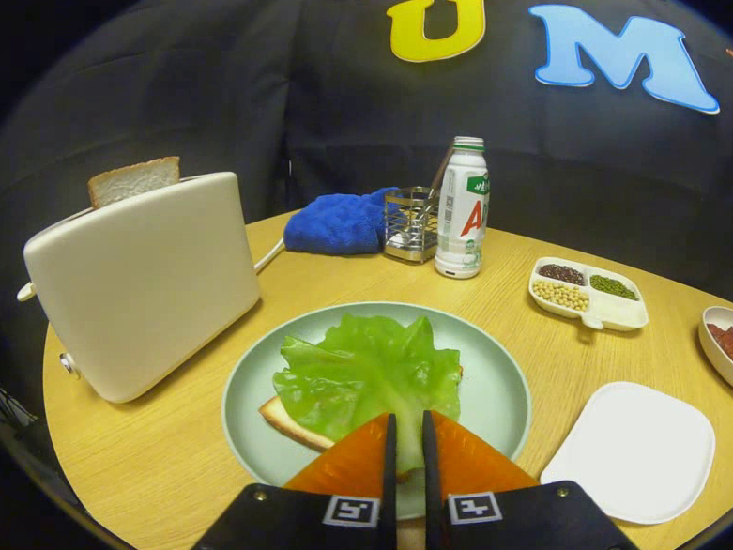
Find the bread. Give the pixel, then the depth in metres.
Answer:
[290,423], 0.165 metres

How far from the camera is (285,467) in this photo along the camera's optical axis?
14.6 centimetres

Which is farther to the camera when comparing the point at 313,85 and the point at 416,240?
the point at 313,85

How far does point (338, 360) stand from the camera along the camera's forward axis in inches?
7.50

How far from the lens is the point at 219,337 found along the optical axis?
29.8cm

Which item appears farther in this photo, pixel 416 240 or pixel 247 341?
pixel 416 240

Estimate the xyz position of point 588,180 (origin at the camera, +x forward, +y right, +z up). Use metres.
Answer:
(0.416, 0.382, 0.204)

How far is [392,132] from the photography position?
707 mm

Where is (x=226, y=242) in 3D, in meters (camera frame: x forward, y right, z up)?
(0.276, -0.136, 0.037)

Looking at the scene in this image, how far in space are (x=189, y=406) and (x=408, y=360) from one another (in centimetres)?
19.2

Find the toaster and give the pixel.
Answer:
(144,282)

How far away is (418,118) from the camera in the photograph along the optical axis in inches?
25.22

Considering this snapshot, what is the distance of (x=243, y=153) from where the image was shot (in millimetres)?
966

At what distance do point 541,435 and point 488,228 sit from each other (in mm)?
517

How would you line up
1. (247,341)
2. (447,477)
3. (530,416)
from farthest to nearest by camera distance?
(247,341)
(530,416)
(447,477)

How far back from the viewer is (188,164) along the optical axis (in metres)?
0.833

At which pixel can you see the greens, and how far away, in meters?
[365, 375], 0.176 meters

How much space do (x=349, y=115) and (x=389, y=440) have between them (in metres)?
0.919

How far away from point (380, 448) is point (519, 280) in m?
0.368

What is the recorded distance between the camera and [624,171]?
1.171 ft
